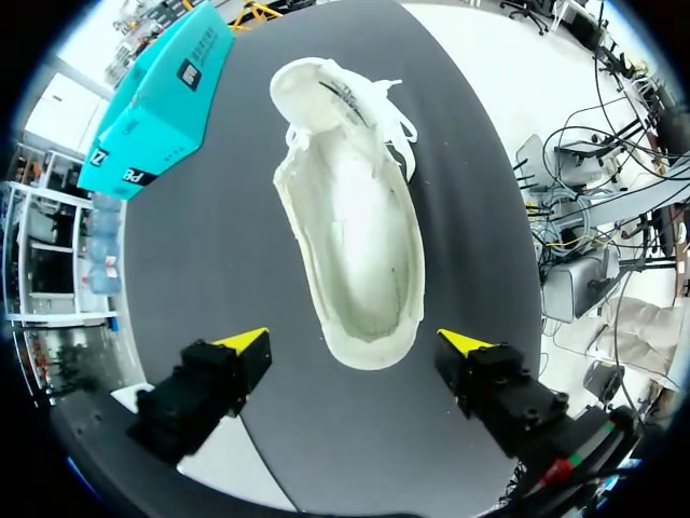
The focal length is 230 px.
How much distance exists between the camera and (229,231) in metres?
0.254

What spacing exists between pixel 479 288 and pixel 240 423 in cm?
35.6

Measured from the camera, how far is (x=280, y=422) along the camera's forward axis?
0.226 metres

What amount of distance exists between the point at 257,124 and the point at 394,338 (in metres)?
0.311

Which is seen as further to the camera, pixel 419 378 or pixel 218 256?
pixel 218 256

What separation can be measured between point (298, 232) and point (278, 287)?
0.388ft

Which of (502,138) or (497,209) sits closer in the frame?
(497,209)

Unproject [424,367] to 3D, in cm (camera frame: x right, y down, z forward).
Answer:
(7.7, 11.8, 20.5)

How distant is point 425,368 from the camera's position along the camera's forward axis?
20.5 centimetres

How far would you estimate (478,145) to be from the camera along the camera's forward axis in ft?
0.697

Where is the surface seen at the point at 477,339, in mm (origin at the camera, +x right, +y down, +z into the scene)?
(132, 89, 198)

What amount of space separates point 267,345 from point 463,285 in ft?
0.613

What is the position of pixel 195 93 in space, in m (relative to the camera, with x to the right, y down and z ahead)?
(-0.259, -0.268, 0.240)

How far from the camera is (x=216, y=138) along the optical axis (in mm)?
275

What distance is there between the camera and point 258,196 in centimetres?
25.0

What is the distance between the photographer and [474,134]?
0.214 meters

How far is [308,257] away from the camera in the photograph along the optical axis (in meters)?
0.142

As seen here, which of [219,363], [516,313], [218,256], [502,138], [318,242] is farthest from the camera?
[502,138]

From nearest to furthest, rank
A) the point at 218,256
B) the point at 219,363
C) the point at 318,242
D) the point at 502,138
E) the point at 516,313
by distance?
the point at 219,363 < the point at 318,242 < the point at 516,313 < the point at 218,256 < the point at 502,138

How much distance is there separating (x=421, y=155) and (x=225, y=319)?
0.301 meters

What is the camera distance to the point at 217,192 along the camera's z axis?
263mm

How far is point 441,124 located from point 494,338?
0.813 feet

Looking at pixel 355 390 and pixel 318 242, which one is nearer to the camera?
pixel 318 242
